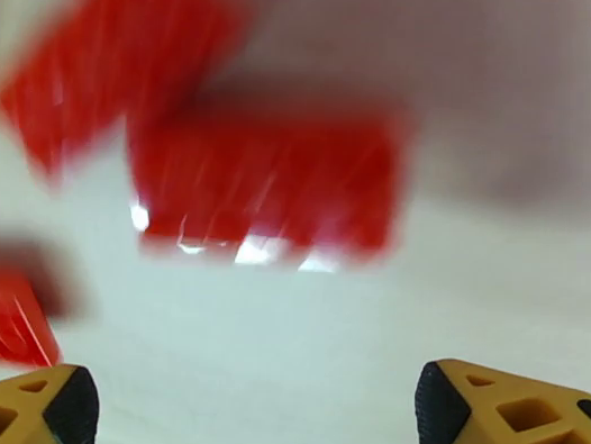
### Of the small red studded plastic brick at (x=224, y=178) and the red lego at (x=124, y=52), how many sit further right in the photo than the red lego at (x=124, y=52): one or none? Format: JSON
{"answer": "one"}

### Drag the red lego at (x=124, y=52) horizontally toward the nearest side edge of the frame. Which of its sides is at the front, right or left? Format: JSON
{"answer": "left"}

